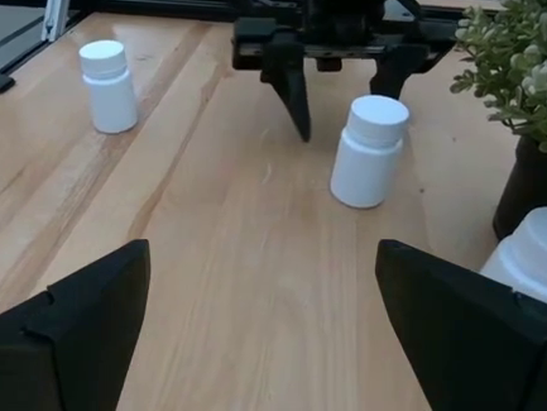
Q: Annotating this image, I draw a line starting at the gripper and ending at the plant. Does it head left or right?
A: right
Q: An arrow in the image starts at the plant and ends at the bottle at (x=369, y=147). Ignoring vertical movement, which way does it point, left or right?
A: left
Q: Would the lens need a longer focus distance for the bottle at (x=369, y=147) than for the plant?
A: yes
Q: If you moved straight from the lens to each object at the same pace, which trip, to the plant or the bottle at (x=369, y=147), would be slower?
A: the bottle
